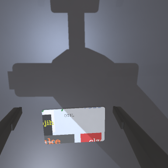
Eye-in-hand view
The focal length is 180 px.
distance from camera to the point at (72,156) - 26.0 cm
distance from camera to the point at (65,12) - 20.1 cm
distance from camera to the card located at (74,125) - 24.4 cm
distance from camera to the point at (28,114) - 23.4 cm
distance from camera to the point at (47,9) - 19.8 cm
